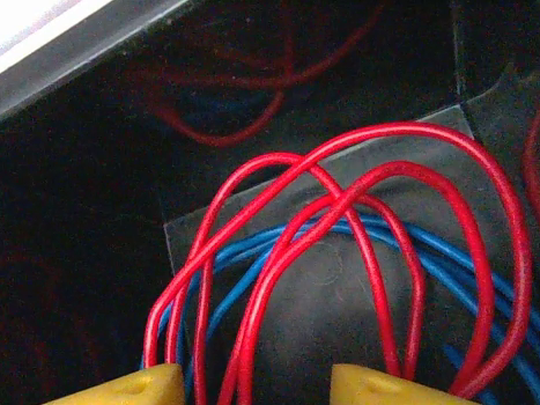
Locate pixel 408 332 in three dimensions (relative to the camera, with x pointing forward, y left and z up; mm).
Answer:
(112, -34, -32)

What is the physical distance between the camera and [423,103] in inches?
4.73

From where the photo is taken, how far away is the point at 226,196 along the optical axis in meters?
0.117

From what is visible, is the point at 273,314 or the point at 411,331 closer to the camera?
the point at 411,331

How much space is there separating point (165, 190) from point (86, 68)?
0.057 metres

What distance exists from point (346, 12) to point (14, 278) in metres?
0.083

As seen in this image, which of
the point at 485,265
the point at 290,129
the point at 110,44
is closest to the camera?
the point at 110,44

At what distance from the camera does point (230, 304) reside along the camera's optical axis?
0.128 metres

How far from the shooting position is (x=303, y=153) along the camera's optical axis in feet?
0.435

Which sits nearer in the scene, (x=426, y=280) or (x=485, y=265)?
(x=485, y=265)

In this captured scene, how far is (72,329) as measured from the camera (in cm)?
10.2

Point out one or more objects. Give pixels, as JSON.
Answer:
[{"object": "blue wire", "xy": [232, 252]}, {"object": "cables", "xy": [257, 303]}]

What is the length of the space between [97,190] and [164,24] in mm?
57

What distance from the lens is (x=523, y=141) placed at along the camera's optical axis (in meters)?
0.078

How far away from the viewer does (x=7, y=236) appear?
9.3 cm

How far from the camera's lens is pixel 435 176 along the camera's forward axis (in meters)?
0.100

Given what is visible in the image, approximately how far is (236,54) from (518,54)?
0.149ft

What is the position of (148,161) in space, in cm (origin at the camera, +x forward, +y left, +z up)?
(11.1, 3.0, 1.0)
